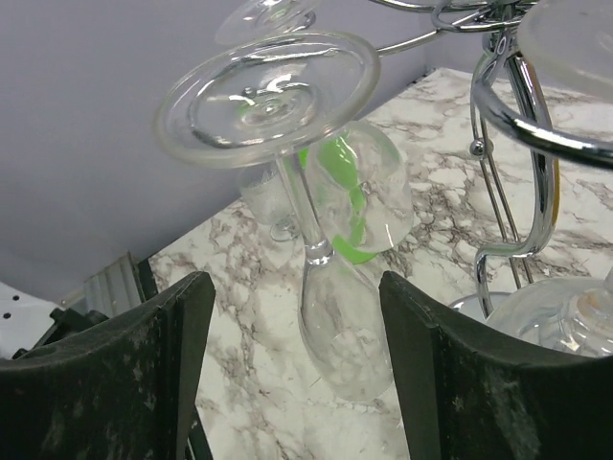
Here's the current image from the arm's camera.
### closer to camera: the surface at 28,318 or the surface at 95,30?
surface at 28,318

